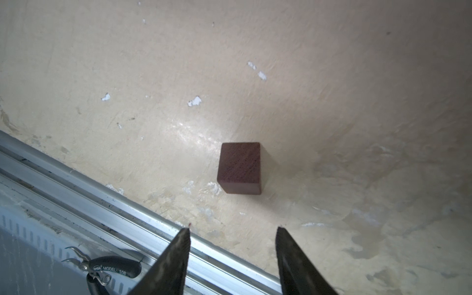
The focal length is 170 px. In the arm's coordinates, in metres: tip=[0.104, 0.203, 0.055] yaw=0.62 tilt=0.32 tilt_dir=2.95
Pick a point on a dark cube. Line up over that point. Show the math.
Dark cube: at (240, 167)
Where the gripper would land: (243, 197)
Error right in the picture ≈ -0.001 m
Error up in the picture ≈ 0.030 m
Picture right, in the arm's axes = (cos(yaw), sin(yaw)) = (cos(0.62), sin(0.62)) = (0.814, 0.581)
Picture up, in the arm's axes = (-sin(yaw), cos(yaw)) = (-0.581, 0.814)
Move = error right * picture right + error up * picture up = -0.001 * (0.814, 0.581) + 0.030 * (-0.581, 0.814) = (-0.018, 0.024) m
New position = tip + move = (0.104, 0.203) + (-0.018, 0.024) = (0.086, 0.227) m
Length of the move = sqrt((-0.018)^2 + 0.024^2) = 0.030 m
Lined up before moving (within 0.02 m)? 0.030 >= 0.02, so no
